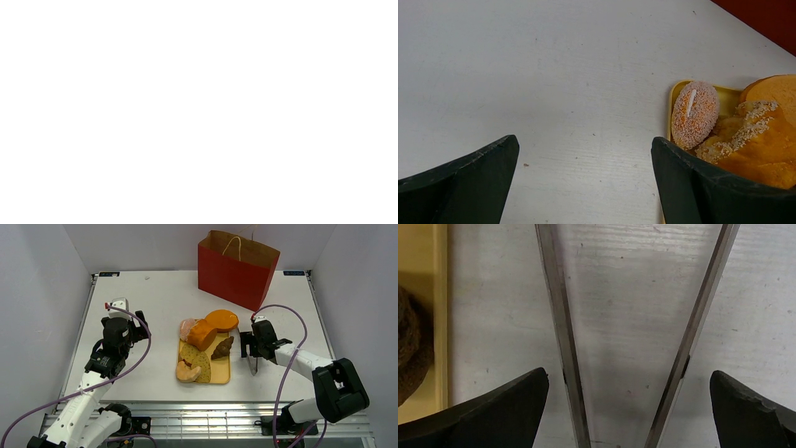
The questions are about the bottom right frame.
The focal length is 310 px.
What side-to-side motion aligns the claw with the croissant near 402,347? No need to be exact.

left 9 cm

